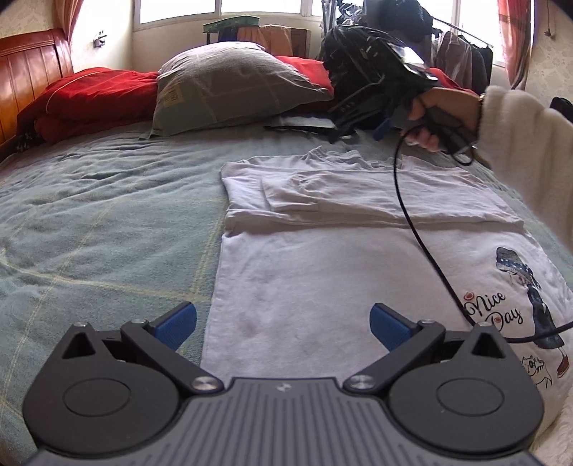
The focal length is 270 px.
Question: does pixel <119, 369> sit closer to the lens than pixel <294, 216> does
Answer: yes

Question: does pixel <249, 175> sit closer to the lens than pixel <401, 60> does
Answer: no

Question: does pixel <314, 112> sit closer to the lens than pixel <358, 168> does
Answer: no

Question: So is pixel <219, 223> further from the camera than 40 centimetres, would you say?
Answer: no

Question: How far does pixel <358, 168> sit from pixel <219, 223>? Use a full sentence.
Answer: The straight-line distance between pixel <219, 223> and pixel <358, 168> is 24.3 centimetres.

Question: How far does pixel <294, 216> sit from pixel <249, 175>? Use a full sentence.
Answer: The straight-line distance between pixel <249, 175> and pixel <294, 216> is 11.7 centimetres.

